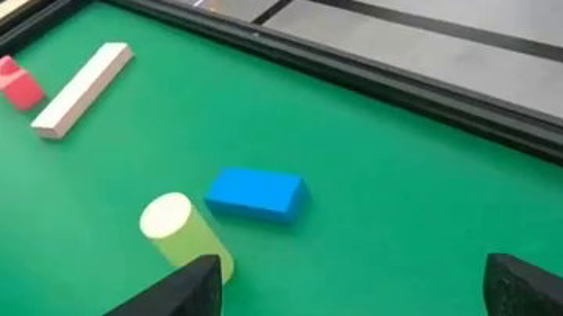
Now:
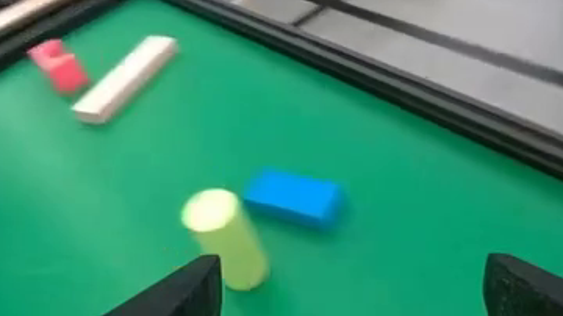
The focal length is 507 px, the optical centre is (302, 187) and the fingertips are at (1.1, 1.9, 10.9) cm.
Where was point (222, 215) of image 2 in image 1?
[178, 219]
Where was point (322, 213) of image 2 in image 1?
[287, 208]
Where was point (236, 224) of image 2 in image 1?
[195, 227]
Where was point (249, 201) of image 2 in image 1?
[212, 201]
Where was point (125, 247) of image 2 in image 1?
[84, 257]
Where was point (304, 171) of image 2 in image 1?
[266, 166]
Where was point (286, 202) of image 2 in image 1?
[249, 200]
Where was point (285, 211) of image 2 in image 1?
[250, 209]
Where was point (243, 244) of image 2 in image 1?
[203, 246]
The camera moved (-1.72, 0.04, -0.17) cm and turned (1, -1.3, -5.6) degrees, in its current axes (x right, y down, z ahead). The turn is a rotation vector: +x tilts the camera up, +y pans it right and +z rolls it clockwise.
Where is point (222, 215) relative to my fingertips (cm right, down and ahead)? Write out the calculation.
Same point in image 1: (178, 219)
Lens distortion: small
Corrected for the turn = (178, 219) rotated by (-1, 1.3, 5.6) degrees = (187, 216)
Shift in x = 187 - 222 = -35 px
Pixels from centre = 187 - 302 = -115 px
Depth = (focal length * move right - pixels from centre * move ahead) / shift = (507 * (-1.72) - (-115) * (-0.17)) / (-35) = (-872.04 - 19.55) / (-35) = -891.59 / (-35) = 25.5 cm
Right of the camera = (x - centre x) * depth / focal length = (222 - 302) * 25.5 / 507 = -4.0 cm
Down from the camera = (y - centre y) * depth / focal length = (215 - 187) * 25.5 / 507 = 1.4 cm
Offset = (right, down, depth) - fingertips = (-4.0, 1.4, 25.5) - (1.1, 1.9, 10.9) = (-5.1, -0.5, 14.6) cm
Between the fingers? no
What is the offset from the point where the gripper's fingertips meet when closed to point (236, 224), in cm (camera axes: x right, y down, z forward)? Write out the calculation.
Same point in image 1: (195, 227)
Lens distortion: small
Corrected for the turn = (195, 227) rotated by (-1, 1.3, 5.6) degrees = (203, 226)
Shift in x = 203 - 236 = -33 px
Pixels from centre = 203 - 302 = -99 px
Depth = (focal length * move right - pixels from centre * move ahead) / shift = (507 * (-1.72) - (-99) * (-0.17)) / (-33) = (-872.04 - 16.83) / (-33) = -888.87 / (-33) = 26.9 cm
Right of the camera = (x - centre x) * depth / focal length = (236 - 302) * 26.9 / 507 = -3.5 cm
Down from the camera = (y - centre y) * depth / focal length = (224 - 187) * 26.9 / 507 = 2.0 cm
Offset = (right, down, depth) - fingertips = (-3.5, 2.0, 26.9) - (1.1, 1.9, 10.9) = (-4.6, 0.1, 16.0) cm
Between the fingers? no
